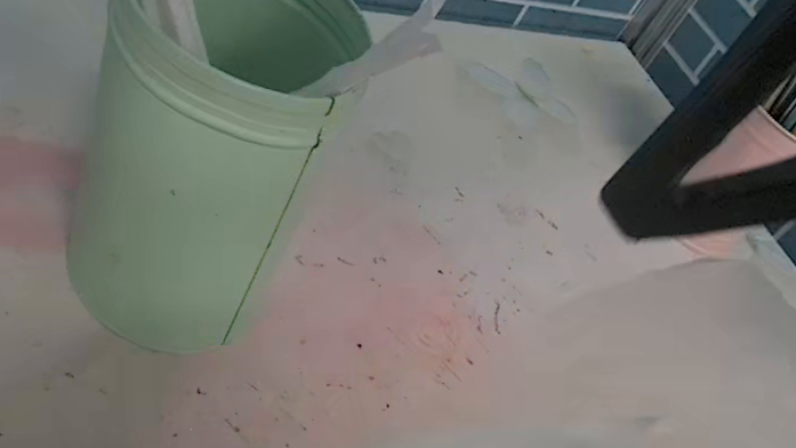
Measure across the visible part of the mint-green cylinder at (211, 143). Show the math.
Physical size ~ 9.1 cm
Edges: (96, 108), (311, 173)
Size in pixels = sqrt((311 - 96)**2 + (173 - 108)**2) = 225 px
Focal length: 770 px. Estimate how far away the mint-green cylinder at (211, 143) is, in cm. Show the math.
Depth = focal length * physical size / size in pixels = 770 * 9.1 / 225 = 31.1 cm
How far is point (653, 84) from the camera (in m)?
0.803
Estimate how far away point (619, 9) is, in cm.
84.1
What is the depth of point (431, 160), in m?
0.569
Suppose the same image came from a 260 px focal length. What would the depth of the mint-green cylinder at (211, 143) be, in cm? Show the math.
Depth = focal length * physical size / size in pixels = 260 * 9.1 / 225 = 10.5 cm
